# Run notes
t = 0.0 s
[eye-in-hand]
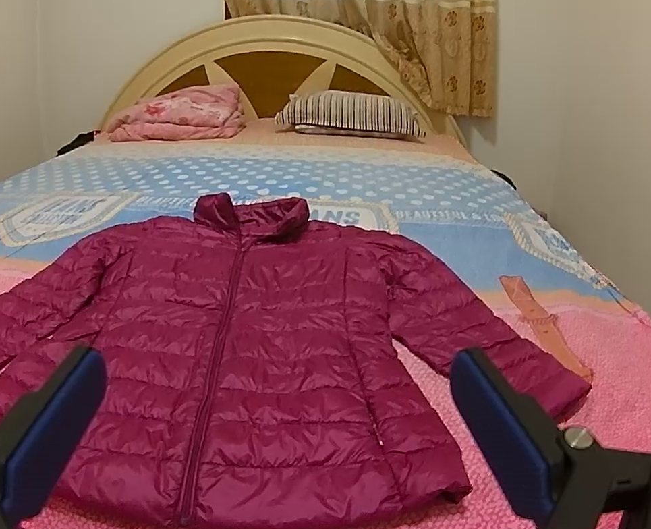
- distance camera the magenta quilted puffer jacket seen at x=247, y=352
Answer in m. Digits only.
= 0.39
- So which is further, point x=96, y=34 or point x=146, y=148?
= point x=96, y=34
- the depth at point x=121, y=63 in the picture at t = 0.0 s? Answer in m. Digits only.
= 1.80
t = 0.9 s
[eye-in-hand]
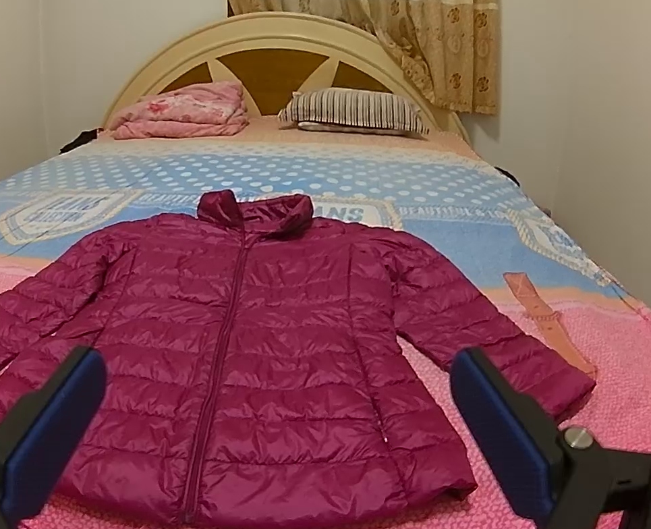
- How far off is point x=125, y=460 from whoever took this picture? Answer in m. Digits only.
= 0.26
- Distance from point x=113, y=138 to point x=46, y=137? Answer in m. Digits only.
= 0.90
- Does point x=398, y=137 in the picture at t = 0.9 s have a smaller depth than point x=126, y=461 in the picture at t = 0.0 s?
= no
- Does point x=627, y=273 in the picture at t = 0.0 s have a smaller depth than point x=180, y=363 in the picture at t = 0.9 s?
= no
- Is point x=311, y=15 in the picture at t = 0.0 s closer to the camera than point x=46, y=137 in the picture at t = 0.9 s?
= yes
